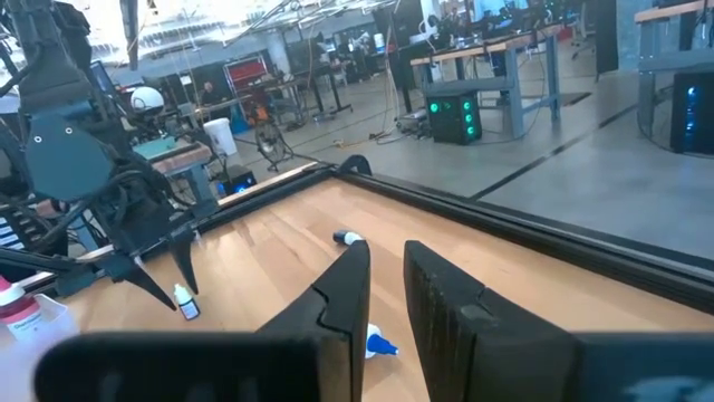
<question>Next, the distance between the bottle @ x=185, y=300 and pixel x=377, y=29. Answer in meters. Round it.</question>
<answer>4.4 m</answer>
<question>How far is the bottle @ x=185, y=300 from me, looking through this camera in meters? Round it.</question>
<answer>0.4 m</answer>
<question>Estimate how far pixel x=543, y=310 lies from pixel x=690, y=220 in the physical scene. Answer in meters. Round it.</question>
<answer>1.9 m</answer>
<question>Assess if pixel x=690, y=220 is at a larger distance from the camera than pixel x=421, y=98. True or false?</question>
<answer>False</answer>
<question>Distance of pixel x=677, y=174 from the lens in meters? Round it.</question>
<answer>2.0 m</answer>
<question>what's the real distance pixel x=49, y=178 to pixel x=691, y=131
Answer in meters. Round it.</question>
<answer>3.0 m</answer>
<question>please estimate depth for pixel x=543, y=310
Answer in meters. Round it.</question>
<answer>0.3 m</answer>
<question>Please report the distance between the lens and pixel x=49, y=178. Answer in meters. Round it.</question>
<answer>0.3 m</answer>
